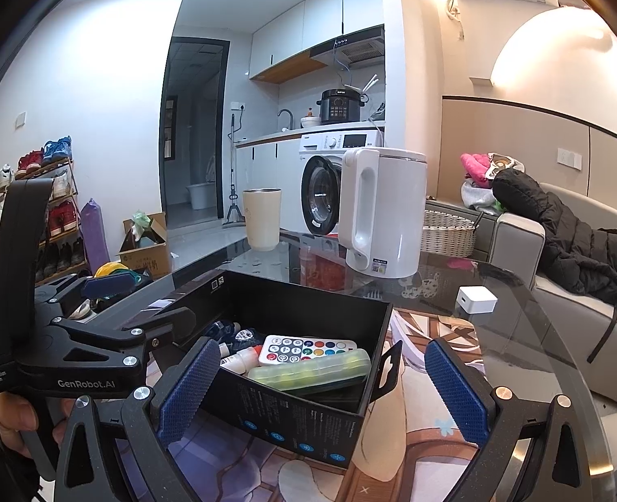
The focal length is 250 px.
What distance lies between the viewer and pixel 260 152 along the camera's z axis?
210.8 cm

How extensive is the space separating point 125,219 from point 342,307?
5.854 ft

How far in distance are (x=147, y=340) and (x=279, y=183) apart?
6.431ft

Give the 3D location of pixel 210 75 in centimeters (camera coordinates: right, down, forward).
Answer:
(-157.6, -279.7, 299.8)

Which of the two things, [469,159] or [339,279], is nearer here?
[339,279]

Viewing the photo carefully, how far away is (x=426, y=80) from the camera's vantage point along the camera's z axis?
1.09 meters

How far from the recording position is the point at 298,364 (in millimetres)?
145

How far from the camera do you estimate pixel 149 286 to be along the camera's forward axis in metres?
0.38

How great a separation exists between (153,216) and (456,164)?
2.01 metres

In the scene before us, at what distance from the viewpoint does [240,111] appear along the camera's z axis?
2.31 meters

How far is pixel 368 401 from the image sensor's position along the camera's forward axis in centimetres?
10.6

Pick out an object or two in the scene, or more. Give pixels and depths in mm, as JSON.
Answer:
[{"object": "green pill case", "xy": [311, 371], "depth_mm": 140}, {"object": "small white cube", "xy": [477, 300], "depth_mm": 295}, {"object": "remote", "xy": [307, 349], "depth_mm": 208}]

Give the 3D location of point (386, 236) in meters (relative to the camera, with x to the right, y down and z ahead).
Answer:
(0.129, -0.025, 0.402)

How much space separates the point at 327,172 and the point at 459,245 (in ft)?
2.59

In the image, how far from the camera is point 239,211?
2.56 m

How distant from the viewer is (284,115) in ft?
8.08

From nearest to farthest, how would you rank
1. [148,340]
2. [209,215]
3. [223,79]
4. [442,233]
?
[148,340]
[442,233]
[223,79]
[209,215]

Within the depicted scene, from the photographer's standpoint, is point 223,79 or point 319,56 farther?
point 223,79
